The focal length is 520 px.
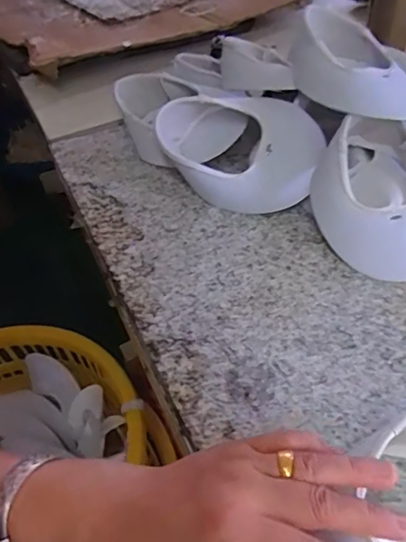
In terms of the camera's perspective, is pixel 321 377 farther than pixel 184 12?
No

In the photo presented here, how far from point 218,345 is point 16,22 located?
73.2 cm

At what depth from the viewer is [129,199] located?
533 millimetres

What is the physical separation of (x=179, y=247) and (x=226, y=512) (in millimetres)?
267

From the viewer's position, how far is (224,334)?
0.400 meters

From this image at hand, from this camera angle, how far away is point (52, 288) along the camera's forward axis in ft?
5.254

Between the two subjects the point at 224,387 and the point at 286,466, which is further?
the point at 224,387

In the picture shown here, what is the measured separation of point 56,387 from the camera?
856 mm

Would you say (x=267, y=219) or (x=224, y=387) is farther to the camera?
(x=267, y=219)

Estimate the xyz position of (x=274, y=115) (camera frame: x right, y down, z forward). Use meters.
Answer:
(0.070, -0.151, 0.500)

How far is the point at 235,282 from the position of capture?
0.440m

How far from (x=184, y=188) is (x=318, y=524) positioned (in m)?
0.364

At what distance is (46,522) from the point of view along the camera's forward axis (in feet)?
0.935

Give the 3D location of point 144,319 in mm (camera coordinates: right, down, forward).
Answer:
(-45, 39, 417)

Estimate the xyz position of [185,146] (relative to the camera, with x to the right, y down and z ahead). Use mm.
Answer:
(-17, -128, 542)

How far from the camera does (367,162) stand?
491mm

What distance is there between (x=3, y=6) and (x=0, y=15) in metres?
0.016

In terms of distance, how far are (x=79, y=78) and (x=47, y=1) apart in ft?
0.834

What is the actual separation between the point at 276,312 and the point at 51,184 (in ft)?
4.597

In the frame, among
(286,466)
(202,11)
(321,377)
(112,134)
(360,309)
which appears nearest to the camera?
(286,466)

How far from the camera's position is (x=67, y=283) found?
1.600 m

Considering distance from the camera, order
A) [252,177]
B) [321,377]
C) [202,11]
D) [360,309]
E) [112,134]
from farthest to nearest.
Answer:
[202,11] > [112,134] > [252,177] > [360,309] > [321,377]

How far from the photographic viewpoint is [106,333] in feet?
5.392
